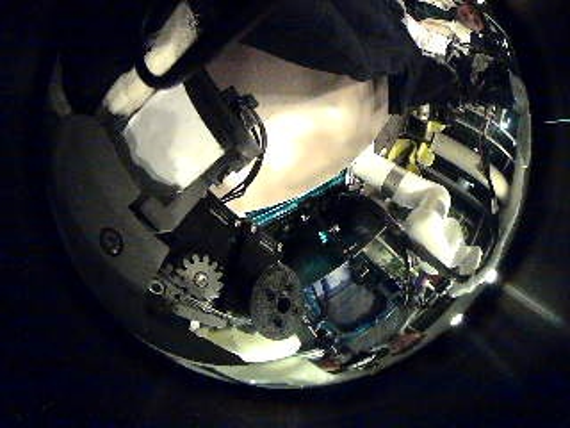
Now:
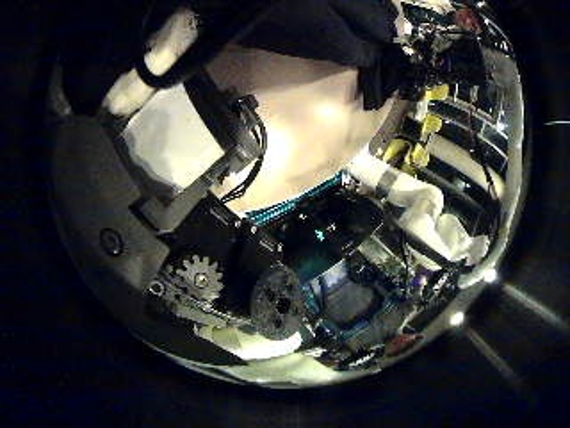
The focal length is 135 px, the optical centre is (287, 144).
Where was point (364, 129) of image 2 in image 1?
[367, 127]
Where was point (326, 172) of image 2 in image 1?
[329, 171]
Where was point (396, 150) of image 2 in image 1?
[400, 150]
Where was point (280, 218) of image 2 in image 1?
[282, 218]
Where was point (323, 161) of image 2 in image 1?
[324, 160]
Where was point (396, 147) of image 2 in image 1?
[401, 146]
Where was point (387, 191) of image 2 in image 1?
[393, 191]
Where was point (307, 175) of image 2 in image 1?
[308, 175]
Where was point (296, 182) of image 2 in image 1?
[298, 182]
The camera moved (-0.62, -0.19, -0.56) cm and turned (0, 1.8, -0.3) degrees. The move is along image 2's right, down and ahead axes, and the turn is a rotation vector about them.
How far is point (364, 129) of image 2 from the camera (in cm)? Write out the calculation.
In image 1: (367, 127)
Lens distortion: too large to triangulate
Estimated depth ≈ 29.8 cm
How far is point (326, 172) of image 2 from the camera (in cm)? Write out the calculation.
In image 1: (329, 171)
Lens distortion: small
Corrected for the turn = (329, 171) rotated by (0, -1.8, 0.3) degrees = (324, 171)
Shift in x = 324 − 326 = -2 px, too small to triangulate
Estimated depth ≈ 28.7 cm
